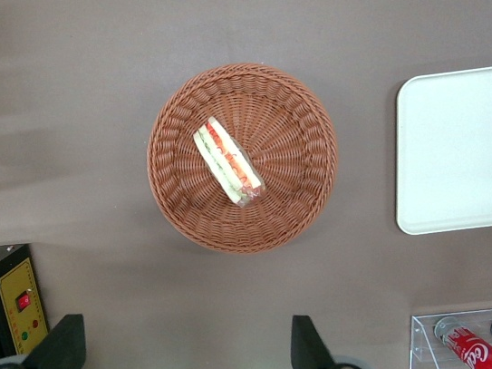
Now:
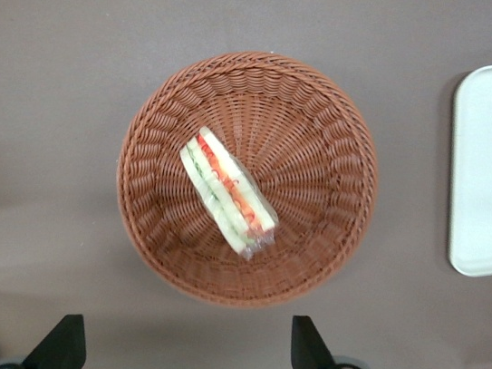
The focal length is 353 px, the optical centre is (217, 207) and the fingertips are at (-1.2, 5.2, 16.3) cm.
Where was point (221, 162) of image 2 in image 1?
[224, 142]
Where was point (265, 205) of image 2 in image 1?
[255, 172]
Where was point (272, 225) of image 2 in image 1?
[259, 184]
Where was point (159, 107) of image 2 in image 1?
[180, 102]
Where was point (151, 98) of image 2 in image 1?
[174, 95]
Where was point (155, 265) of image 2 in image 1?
[173, 220]
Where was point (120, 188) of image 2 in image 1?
[150, 160]
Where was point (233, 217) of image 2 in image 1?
[232, 179]
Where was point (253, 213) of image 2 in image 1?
[246, 176]
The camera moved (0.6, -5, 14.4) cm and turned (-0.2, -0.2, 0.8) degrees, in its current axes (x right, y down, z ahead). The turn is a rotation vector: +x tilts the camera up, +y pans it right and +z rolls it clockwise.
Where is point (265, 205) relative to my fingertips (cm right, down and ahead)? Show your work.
Same point in image 1: (255, 172)
Lens distortion: small
With the camera's turn undone = (255, 172) rotated by (0.2, 0.2, -0.8) degrees = (256, 170)
Shift in y = 170 − 205 = -35 px
Pixels from centre = 170 − 207 = -37 px
Depth = (focal length × move down − pixels from centre × move ahead) ÷ shift = (353 × (-5) − (-37) × 14.4) ÷ (-35) = (-1765 − (-532.8)) ÷ (-35) = -1232.2 ÷ (-35) = 35.2 cm
Right of the camera = (x − centre x) × depth ÷ focal length = (265 − 217) × 35.2 ÷ 353 = 4.8 cm
Down from the camera = (y − centre y) × depth ÷ focal length = (205 − 207) × 35.2 ÷ 353 = -0.2 cm
Offset = (right, down, depth) − fingertips = (4.8, -0.2, 35.2) − (-1.2, 5.2, 16.3) = (6.0, -5.4, 18.9) cm
Between the fingers? no
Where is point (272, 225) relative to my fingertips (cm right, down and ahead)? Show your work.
Same point in image 1: (259, 184)
Lens distortion: small
With the camera's turn undone = (259, 184) rotated by (0.2, 0.2, -0.8) degrees = (260, 182)
Shift in y = 182 − 225 = -43 px
Pixels from centre = 182 − 207 = -25 px
Depth = (focal length × move down − pixels from centre × move ahead) ÷ shift = (353 × (-5) − (-25) × 14.4) ÷ (-43) = (-1765 − (-360)) ÷ (-43) = -1405 ÷ (-43) = 32.7 cm
Right of the camera = (x − centre x) × depth ÷ focal length = (272 − 217) × 32.7 ÷ 353 = 5.1 cm
Down from the camera = (y − centre y) × depth ÷ focal length = (225 − 207) × 32.7 ÷ 353 = 1.7 cm
Offset = (right, down, depth) − fingertips = (5.1, 1.7, 32.7) − (-1.2, 5.2, 16.3) = (6.3, -3.5, 16.4) cm
Between the fingers? no
